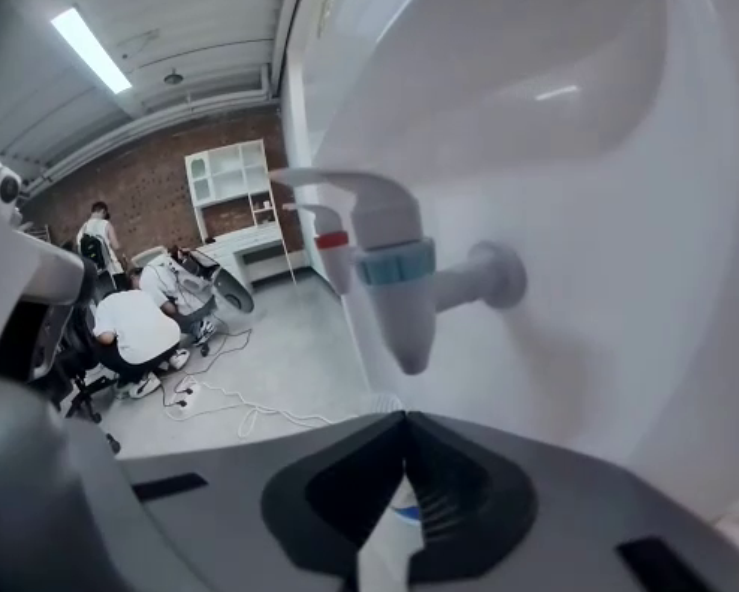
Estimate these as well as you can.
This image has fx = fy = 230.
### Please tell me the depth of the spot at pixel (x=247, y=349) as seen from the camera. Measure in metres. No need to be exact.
Approximately 1.54 metres.

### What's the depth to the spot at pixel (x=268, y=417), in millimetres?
Approximately 929 millimetres.

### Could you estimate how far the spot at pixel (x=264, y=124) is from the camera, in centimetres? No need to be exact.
Approximately 256 centimetres.

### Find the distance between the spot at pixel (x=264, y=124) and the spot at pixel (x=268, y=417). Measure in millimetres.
Approximately 3367 millimetres.

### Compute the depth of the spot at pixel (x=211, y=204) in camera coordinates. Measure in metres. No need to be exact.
Approximately 2.56 metres.

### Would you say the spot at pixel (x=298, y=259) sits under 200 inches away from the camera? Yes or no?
Yes.

